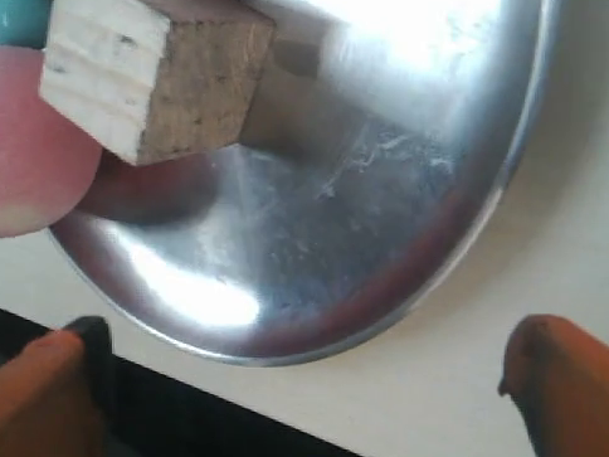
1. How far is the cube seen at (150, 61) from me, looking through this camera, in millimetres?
186 millimetres
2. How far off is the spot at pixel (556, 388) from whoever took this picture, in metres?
0.107 metres
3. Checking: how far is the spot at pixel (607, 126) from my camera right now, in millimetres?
165 millimetres
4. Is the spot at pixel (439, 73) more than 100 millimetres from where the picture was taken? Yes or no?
Yes
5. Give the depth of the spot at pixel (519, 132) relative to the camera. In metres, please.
0.162 metres
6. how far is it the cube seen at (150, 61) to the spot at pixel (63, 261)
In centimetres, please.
18.3 centimetres
